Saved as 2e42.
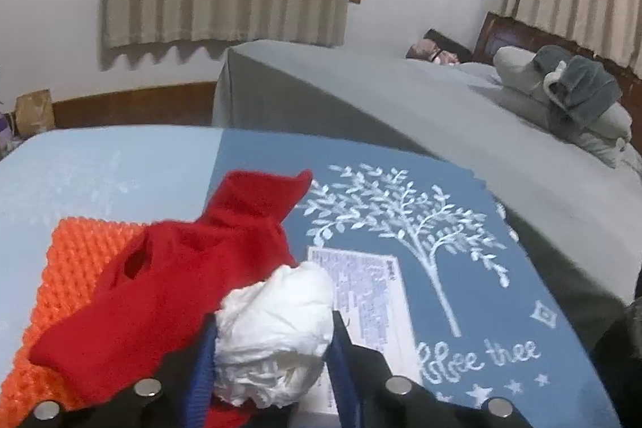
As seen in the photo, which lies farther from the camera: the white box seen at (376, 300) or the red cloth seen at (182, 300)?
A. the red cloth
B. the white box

B.

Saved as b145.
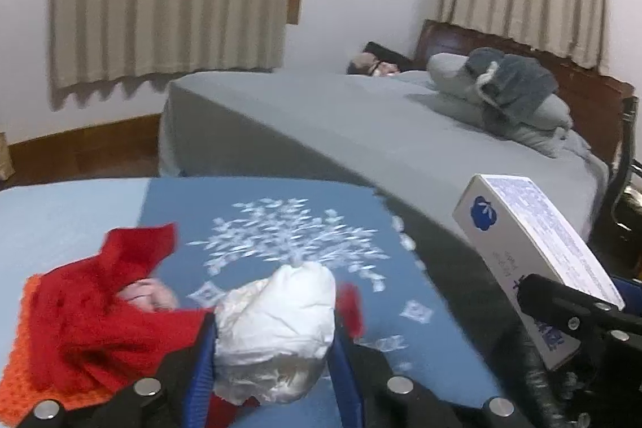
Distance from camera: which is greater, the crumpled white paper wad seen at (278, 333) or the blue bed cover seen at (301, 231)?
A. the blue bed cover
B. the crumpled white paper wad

A.

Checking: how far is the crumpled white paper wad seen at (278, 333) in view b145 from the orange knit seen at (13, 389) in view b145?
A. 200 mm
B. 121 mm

A.

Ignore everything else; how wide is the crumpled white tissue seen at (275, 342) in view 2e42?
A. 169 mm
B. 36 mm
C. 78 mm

B.

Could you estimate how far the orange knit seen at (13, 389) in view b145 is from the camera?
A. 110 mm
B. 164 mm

B.

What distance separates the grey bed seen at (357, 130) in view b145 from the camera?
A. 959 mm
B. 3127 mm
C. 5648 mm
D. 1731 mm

A.

